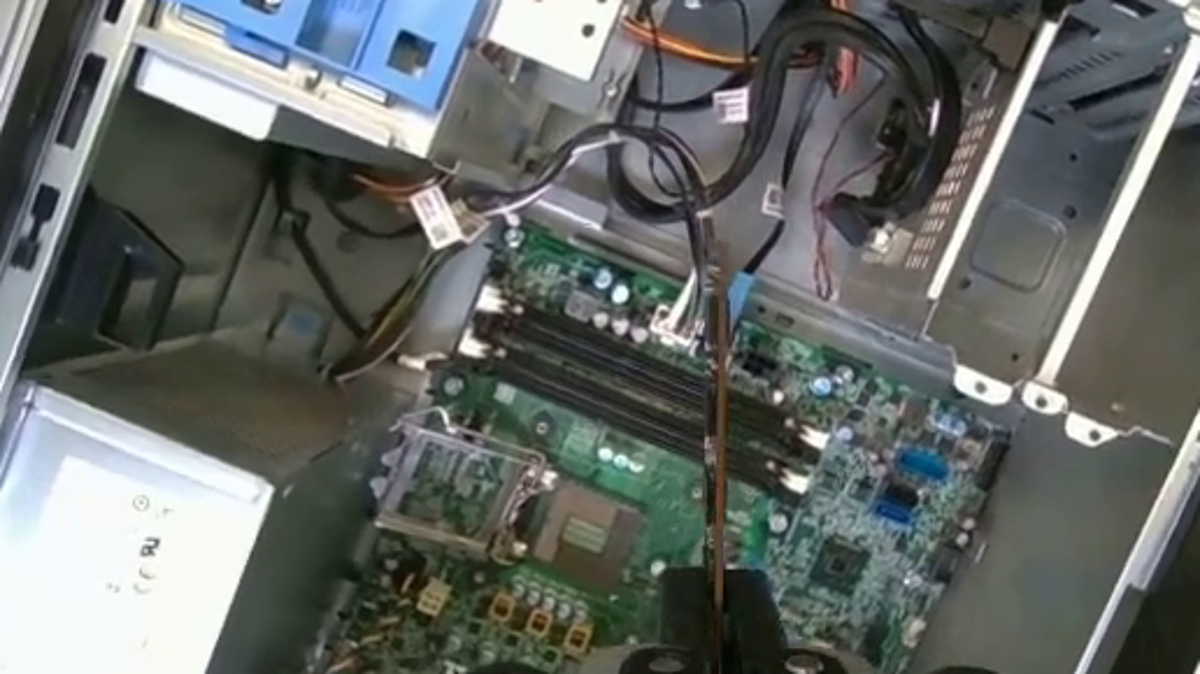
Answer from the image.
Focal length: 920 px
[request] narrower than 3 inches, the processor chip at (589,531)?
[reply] Yes.
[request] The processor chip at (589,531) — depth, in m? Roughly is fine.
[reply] Roughly 0.41 metres from the viewpoint.
